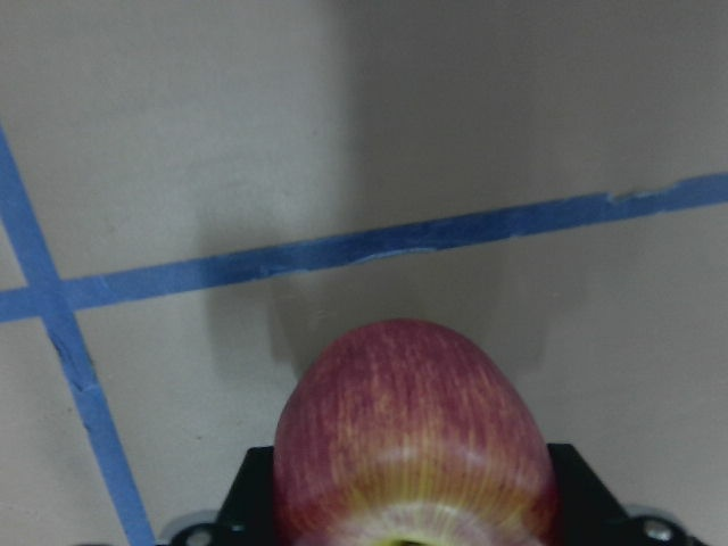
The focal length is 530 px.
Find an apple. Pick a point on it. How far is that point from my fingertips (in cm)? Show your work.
Where the fingertips would meet: pixel (407, 463), depth: about 16.0 cm
Apple: pixel (411, 444), depth: about 12.4 cm
Forward = object depth - fingertip depth = 12.4 - 16.0 = -3.6 cm
Right of the fingertips: about -0.2 cm
Down from the fingertips: about -1.8 cm
Straight-line distance = sqrt(forward^2 + right^2 + down^2) = sqrt((-3.6)^2 + (-0.2)^2 + (-1.8)^2) = 4.0 cm
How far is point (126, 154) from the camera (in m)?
0.154
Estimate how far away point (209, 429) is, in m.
0.187
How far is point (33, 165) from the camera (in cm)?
15.3
